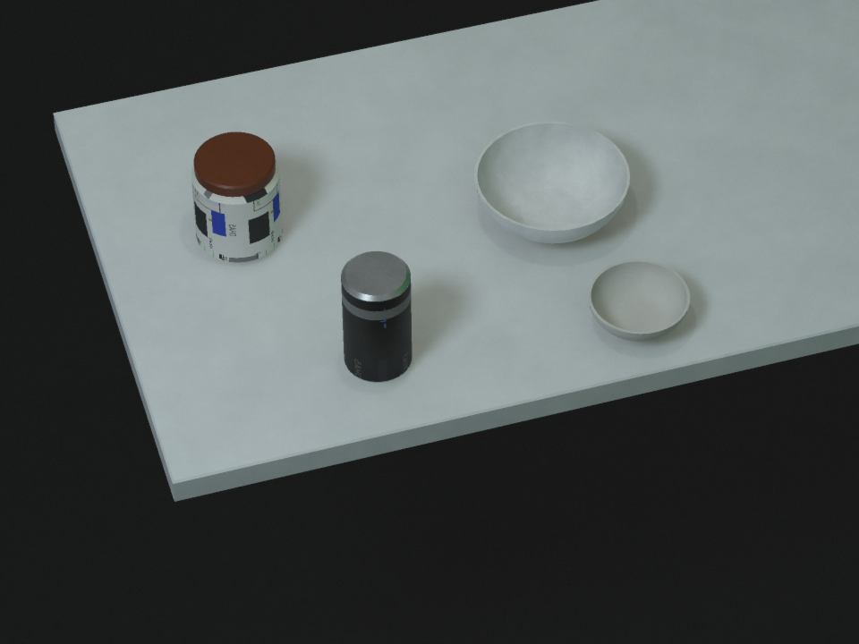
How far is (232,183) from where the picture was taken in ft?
10.654

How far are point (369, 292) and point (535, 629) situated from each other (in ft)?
2.724

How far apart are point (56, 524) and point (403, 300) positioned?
94.9 cm

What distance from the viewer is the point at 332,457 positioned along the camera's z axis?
10.406ft

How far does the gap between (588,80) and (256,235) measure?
430mm

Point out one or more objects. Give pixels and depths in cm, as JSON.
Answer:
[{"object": "can", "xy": [377, 316], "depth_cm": 314.0}, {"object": "bowl", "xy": [638, 300], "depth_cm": 328.0}]

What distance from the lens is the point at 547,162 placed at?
11.139 ft

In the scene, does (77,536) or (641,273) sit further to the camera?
(77,536)

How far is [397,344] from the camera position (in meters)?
3.179

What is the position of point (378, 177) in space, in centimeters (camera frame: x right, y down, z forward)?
(-5.3, -14.8, 340.5)

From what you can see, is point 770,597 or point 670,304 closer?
point 670,304

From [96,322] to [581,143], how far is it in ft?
3.255

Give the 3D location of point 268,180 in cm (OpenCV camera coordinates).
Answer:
(-15.7, -13.9, 326.3)

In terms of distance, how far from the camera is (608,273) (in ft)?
10.736

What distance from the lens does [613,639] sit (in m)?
3.831

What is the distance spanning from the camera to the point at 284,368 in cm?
322.8

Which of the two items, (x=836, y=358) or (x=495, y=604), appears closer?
(x=495, y=604)

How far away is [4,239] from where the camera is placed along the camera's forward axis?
4275 mm
